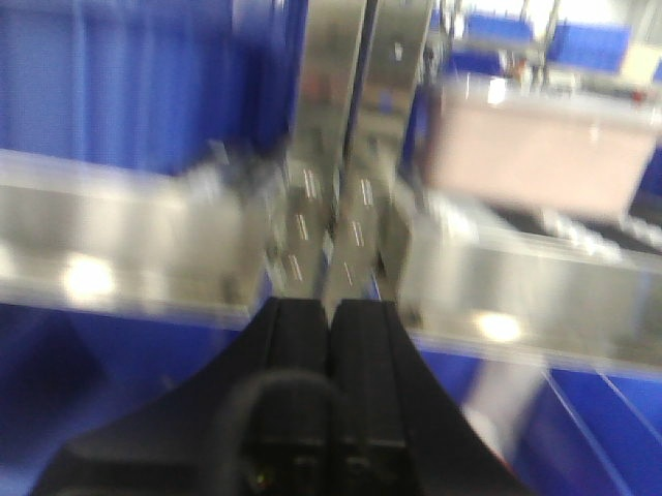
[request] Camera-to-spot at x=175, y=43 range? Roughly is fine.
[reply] 17in
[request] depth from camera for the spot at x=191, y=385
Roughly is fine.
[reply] 3in
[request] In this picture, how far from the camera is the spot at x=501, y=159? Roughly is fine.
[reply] 27in
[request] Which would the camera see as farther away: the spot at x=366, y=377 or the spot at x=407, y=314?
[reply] the spot at x=407, y=314
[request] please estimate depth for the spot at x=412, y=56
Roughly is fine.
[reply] 17in
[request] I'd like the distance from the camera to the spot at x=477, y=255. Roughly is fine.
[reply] 16in
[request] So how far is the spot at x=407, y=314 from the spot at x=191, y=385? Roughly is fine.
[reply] 15in
